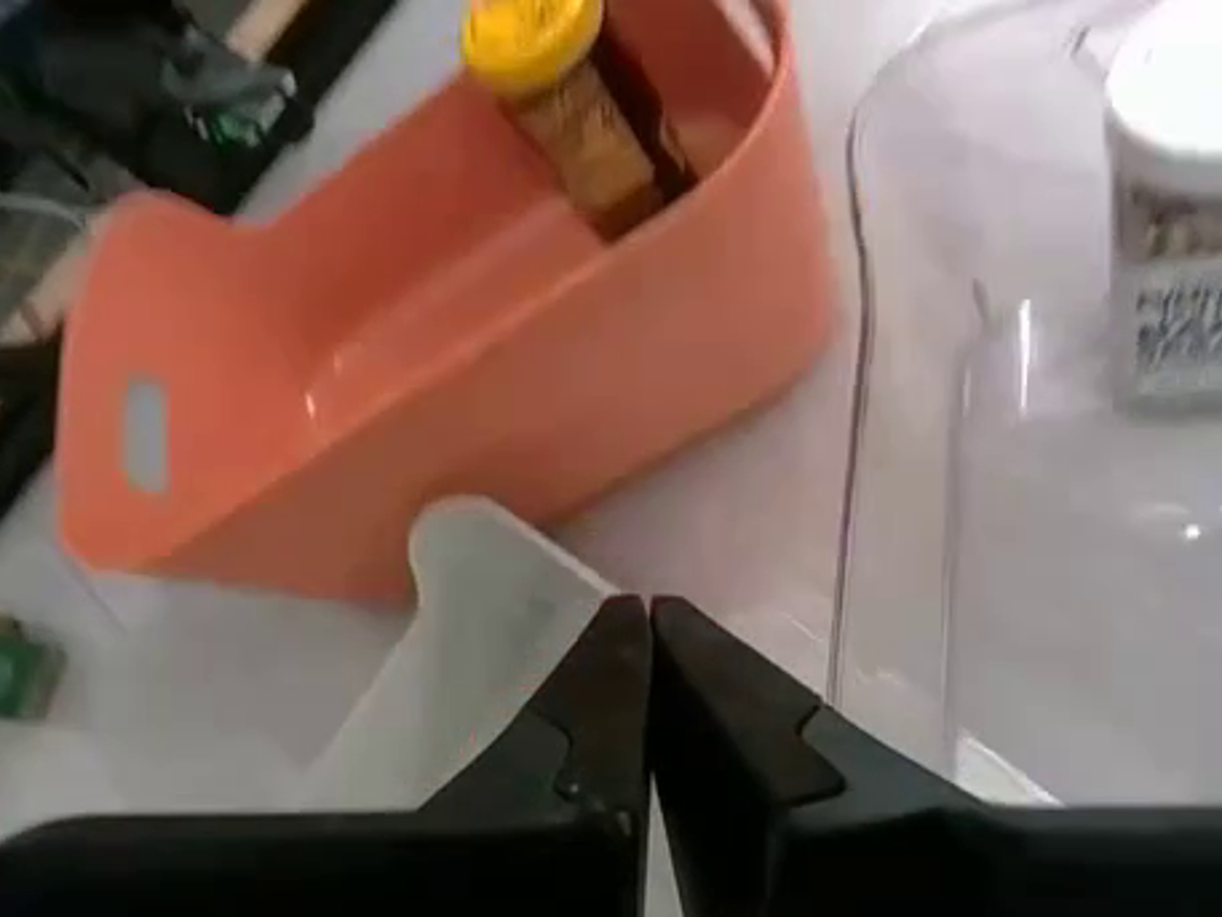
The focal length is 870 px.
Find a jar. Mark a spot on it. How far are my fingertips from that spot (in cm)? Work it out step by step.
Where the fingertips would meet: pixel (665, 631), depth ≈ 10.9 cm
Jar: pixel (546, 54), depth ≈ 27.7 cm
Ahead = object depth - fingertip depth = 27.7 - 10.9 = 16.8 cm
Right of the fingertips ≈ -2.2 cm
Down from the fingertips ≈ -15.6 cm
Distance = sqrt(ahead^2 + right^2 + down^2) = sqrt(16.8^2 + (-2.2)^2 + (-15.6)^2) = 23.0 cm
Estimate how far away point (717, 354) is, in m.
0.264
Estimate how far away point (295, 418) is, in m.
0.417
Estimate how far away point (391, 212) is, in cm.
38.1
